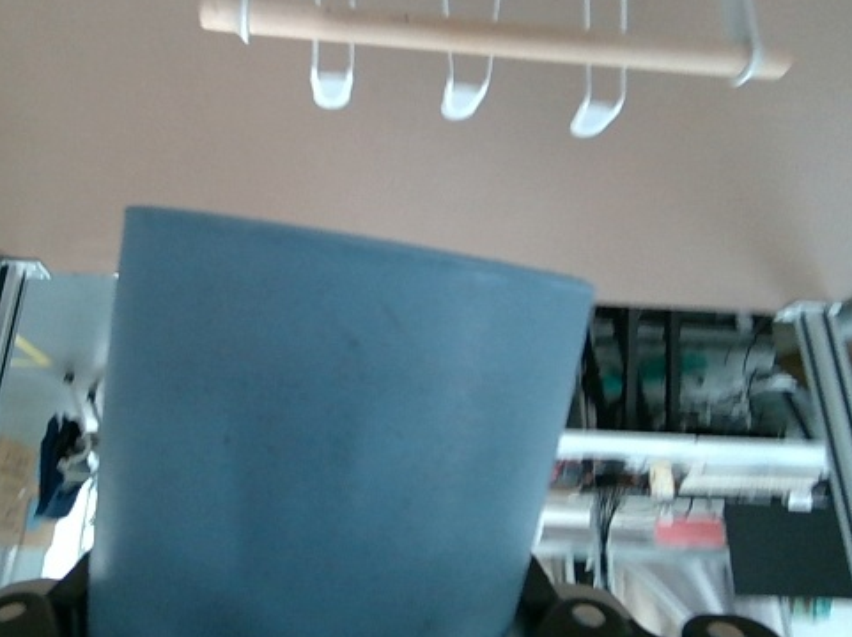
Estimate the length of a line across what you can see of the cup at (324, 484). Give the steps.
Real size ≈ 6.2 cm
Endpoints: (104, 457), (538, 511)
Size in pixels = √((538 - 104)² + (511 - 457)²) = 437 px
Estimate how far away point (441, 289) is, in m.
0.080
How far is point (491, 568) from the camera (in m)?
0.095
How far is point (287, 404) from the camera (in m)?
0.080
